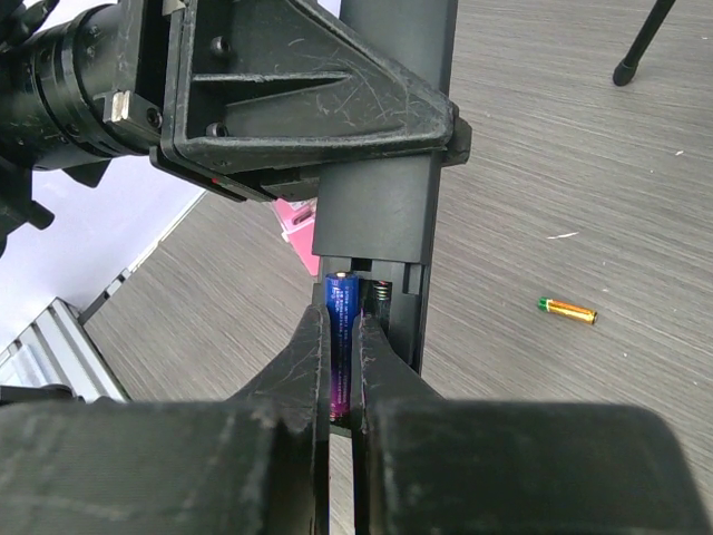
Q: What's the distance from my viewpoint to the bench seen at <660, 223>?
A: 0.385 meters
Q: between the surface at <450, 217> and the surface at <222, 83> which is further from camera
A: the surface at <450, 217>
Q: What is the distance between the camera and the purple battery seen at <342, 292>?
A: 0.131 meters
Q: How far is the surface at <392, 73> from where the picture was taken?
A: 0.135 meters
Q: Need depth of the surface at <364, 125> from the camera.
A: 0.136 meters
Q: Say the depth of the surface at <5, 366>.
A: 0.616 meters
Q: Which of the surface at <611, 250> and the surface at <485, 133> is at the front, depth-wise?
A: the surface at <611, 250>
